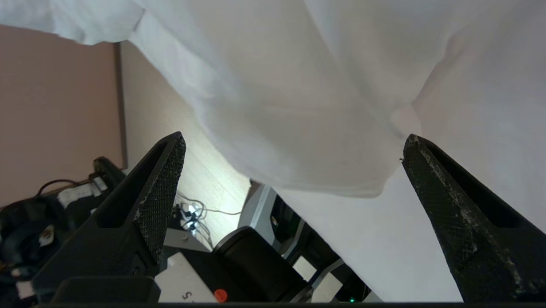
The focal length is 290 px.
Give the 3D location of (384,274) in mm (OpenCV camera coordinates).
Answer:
(88, 95, 225)

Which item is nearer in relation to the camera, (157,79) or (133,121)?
(157,79)

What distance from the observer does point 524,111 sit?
133mm

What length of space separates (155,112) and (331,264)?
148.8 cm

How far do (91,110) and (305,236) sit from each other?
6.166ft

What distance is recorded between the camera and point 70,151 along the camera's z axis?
201.6 cm

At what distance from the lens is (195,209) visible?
1.836m

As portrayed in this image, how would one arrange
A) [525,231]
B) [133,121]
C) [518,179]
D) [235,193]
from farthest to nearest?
[133,121], [235,193], [518,179], [525,231]

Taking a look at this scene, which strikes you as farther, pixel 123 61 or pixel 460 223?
pixel 123 61

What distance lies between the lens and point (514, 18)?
0.126m

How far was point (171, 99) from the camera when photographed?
1610mm

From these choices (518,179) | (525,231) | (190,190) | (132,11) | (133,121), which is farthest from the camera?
(133,121)

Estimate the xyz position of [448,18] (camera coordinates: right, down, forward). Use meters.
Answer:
(0.087, -0.067, 0.142)

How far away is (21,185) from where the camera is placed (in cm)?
191.3

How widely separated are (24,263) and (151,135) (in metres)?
1.536

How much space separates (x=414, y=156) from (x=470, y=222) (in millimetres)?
38

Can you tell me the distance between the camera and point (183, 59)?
11.73 inches

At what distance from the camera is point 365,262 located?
0.235 meters

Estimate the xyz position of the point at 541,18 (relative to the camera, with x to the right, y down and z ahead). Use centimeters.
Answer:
(11.4, -5.7, 12.1)

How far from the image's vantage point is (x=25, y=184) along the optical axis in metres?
1.925

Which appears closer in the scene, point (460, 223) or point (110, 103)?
point (460, 223)

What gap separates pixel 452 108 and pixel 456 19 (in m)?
0.043

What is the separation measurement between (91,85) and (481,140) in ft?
7.390
